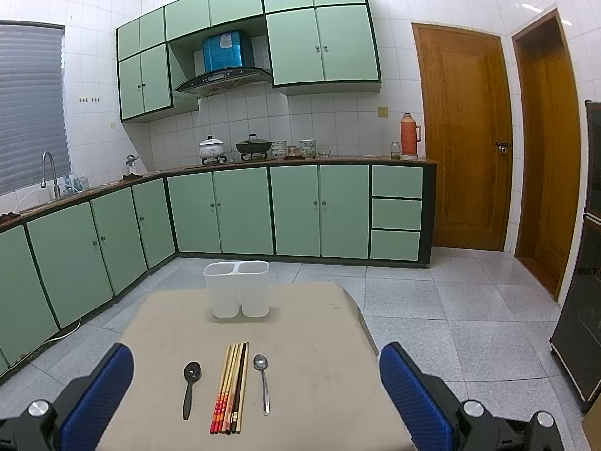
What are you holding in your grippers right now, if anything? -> Nothing, they are empty
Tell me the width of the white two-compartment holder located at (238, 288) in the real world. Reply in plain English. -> I'd estimate 14.7 cm.
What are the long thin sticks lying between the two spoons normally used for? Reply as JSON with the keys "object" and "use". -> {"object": "chopsticks", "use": "picking up and eating food"}
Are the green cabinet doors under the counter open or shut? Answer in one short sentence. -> The green cabinet doors under the counter are shut.
